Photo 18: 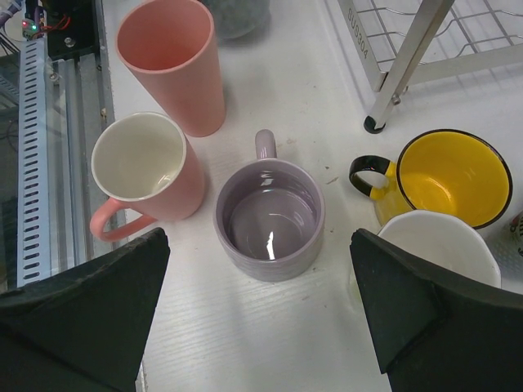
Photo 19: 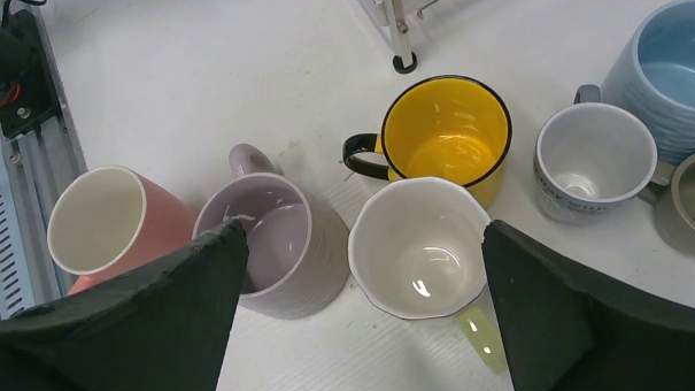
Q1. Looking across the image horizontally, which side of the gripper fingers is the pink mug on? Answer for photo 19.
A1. Left.

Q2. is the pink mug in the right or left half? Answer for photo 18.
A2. Left.

